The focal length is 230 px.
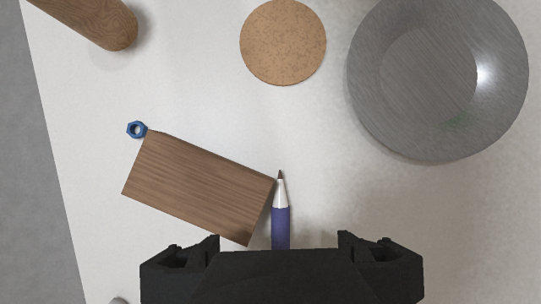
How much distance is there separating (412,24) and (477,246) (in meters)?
0.231

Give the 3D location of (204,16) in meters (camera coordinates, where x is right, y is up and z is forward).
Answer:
(-0.069, 0.140, 0.236)

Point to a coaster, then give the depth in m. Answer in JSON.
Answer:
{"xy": [282, 42], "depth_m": 0.230}

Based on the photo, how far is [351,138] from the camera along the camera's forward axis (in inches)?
9.14

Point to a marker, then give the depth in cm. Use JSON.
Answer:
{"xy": [280, 217], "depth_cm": 21.3}

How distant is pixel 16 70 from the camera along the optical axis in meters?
1.130

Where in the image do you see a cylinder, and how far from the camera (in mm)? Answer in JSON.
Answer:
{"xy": [95, 20], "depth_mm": 191}

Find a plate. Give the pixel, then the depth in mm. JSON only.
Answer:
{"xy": [437, 76], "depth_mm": 228}

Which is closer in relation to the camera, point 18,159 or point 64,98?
point 64,98

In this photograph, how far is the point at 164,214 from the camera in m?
0.233

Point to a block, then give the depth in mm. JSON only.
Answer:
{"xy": [198, 187], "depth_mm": 200}

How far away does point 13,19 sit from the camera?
3.722ft

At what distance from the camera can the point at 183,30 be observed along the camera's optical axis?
9.28 inches

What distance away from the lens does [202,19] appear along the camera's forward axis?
0.773 ft

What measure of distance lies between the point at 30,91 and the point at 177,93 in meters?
1.433

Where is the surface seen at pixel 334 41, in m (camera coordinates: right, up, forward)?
(0.065, 0.113, 0.234)

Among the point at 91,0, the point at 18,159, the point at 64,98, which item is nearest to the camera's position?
the point at 91,0

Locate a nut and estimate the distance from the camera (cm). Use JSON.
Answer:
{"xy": [133, 127], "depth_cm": 23.1}

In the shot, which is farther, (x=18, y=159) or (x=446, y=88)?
(x=18, y=159)

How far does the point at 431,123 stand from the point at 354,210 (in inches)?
4.56

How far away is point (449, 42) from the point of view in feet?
0.750

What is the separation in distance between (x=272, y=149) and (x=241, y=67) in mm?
90

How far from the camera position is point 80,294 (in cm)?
111.0
